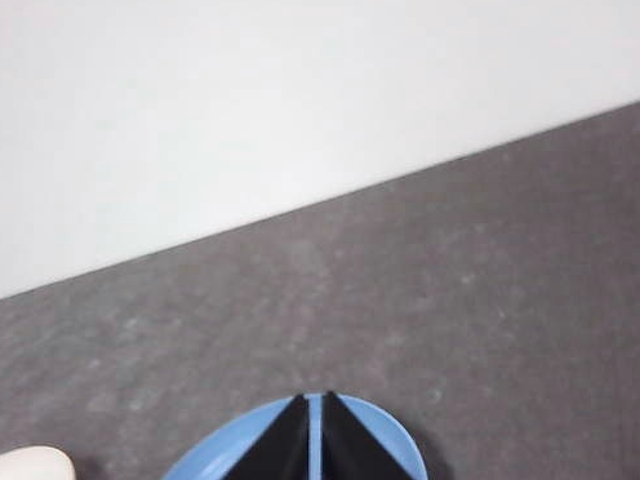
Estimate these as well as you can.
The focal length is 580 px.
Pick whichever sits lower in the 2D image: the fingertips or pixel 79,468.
Pixel 79,468
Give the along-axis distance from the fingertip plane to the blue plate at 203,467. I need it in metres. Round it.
About 0.23m
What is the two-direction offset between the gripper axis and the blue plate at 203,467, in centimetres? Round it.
Left: 8cm; down: 21cm
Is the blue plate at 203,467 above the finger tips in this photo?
No
